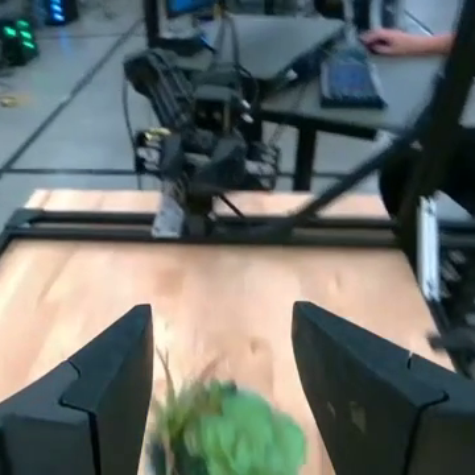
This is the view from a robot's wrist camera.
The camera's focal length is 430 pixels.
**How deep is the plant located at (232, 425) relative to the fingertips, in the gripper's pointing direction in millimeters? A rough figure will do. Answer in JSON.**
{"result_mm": 176}

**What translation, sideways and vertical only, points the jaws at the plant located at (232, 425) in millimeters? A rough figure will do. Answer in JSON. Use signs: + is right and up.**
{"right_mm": 32, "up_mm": -201}

